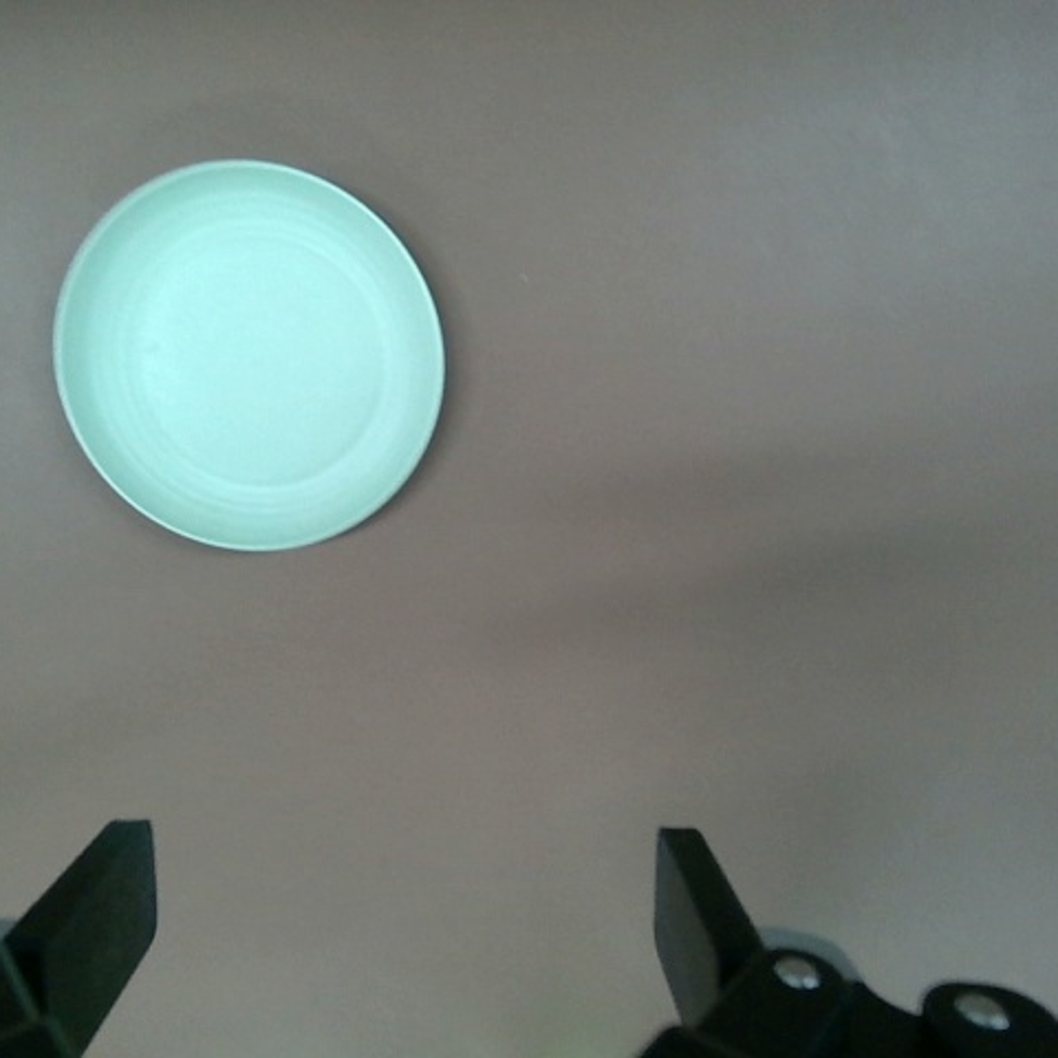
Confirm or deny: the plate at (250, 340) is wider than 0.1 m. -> Yep
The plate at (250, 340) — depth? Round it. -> 52 cm
